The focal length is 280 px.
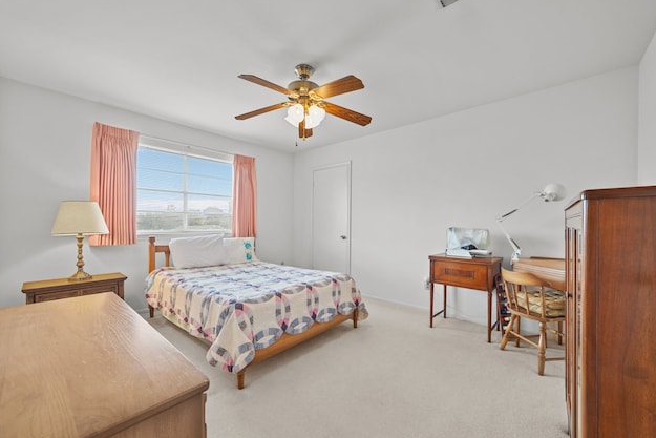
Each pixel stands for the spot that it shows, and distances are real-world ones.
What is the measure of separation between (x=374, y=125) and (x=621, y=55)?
236 centimetres

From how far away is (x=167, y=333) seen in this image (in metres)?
2.86

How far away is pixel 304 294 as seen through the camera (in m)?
2.53

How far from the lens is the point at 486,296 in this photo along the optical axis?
10.5ft

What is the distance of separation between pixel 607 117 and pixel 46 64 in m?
4.93

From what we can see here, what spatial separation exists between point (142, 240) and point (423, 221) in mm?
3582

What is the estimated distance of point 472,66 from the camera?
241cm

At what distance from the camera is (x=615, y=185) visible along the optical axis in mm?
2549

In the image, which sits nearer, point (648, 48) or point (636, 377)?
point (636, 377)

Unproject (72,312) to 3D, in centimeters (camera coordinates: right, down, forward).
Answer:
(-102, 37, 112)

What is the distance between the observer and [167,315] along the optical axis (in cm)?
281

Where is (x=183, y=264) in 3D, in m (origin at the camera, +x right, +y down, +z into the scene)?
(-1.72, 0.54, 3.32)

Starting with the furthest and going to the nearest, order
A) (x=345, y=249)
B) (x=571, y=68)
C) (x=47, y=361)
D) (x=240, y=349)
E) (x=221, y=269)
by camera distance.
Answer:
(x=345, y=249), (x=221, y=269), (x=571, y=68), (x=240, y=349), (x=47, y=361)

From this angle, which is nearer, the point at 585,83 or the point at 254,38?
the point at 254,38

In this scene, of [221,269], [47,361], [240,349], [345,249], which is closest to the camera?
[47,361]

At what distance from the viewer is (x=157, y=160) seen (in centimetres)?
368

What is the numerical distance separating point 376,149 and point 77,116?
3.60 m

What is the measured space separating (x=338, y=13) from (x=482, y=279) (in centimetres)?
258

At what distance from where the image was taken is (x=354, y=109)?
129 inches

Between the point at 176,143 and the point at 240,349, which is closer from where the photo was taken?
the point at 240,349

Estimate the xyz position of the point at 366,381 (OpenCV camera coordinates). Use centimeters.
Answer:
(28, 119, 206)

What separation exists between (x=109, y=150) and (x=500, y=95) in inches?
170

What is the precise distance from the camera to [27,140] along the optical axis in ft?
8.92
